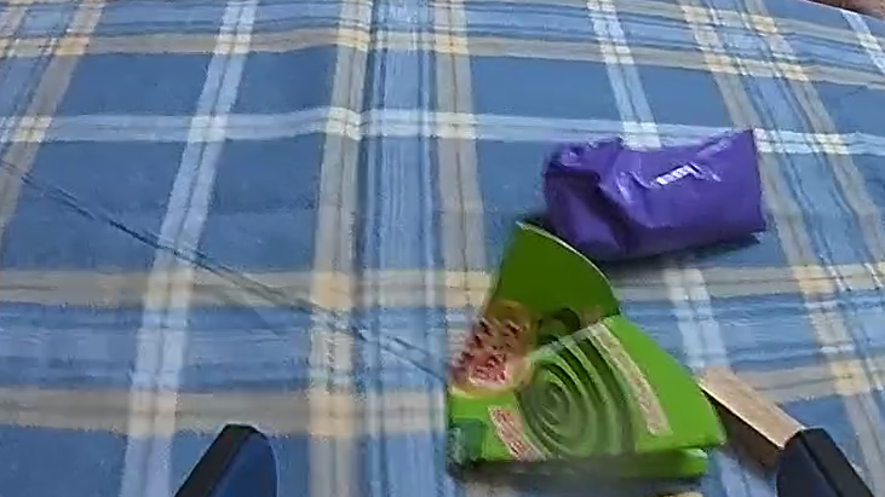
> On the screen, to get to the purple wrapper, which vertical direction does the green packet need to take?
up
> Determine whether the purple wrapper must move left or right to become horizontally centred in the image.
left
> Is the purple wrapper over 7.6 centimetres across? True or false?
false
